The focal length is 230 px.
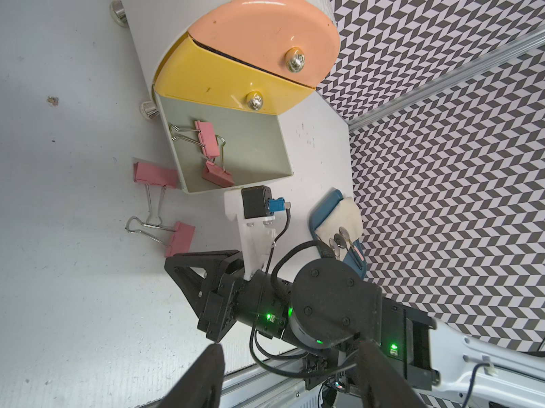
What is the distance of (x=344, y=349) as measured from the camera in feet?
0.602

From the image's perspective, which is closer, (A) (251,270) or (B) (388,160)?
(A) (251,270)

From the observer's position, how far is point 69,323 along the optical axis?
0.246 meters

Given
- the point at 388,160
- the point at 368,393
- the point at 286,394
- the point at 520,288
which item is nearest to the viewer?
the point at 368,393

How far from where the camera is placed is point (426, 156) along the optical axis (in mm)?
764

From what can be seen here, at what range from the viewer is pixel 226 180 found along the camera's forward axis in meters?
0.382

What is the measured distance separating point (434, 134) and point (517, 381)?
0.752 m

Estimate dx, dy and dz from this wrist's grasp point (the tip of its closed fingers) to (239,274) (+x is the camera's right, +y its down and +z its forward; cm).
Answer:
(-3.6, 1.2, 13.8)

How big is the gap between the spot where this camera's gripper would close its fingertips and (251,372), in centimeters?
38.2

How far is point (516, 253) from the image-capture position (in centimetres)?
57.9

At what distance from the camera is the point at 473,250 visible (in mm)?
639

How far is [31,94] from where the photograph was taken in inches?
10.44

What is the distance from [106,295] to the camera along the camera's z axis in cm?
27.3

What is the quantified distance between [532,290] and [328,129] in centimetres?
68.5

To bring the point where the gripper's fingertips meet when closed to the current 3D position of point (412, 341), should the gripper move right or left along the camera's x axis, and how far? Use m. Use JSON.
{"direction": "right", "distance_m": 0.125}

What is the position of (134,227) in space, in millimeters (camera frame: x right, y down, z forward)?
(-184, 32, 308)

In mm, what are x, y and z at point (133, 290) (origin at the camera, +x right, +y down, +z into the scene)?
(-179, 106, 294)

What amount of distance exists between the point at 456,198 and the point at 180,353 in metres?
0.818

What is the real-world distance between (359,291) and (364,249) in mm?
753

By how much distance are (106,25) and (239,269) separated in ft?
1.199

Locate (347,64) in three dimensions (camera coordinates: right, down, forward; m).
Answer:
(0.233, -0.401, 0.723)

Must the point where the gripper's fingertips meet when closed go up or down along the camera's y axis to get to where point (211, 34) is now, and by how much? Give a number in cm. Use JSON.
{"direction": "up", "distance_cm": 19.8}

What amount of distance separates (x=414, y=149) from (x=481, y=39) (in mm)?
305

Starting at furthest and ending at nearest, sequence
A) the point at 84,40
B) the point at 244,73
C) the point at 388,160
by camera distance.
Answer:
the point at 388,160, the point at 84,40, the point at 244,73

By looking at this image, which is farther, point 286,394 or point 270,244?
point 286,394

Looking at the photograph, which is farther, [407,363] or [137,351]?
[137,351]

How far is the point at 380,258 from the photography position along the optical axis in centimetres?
81.1
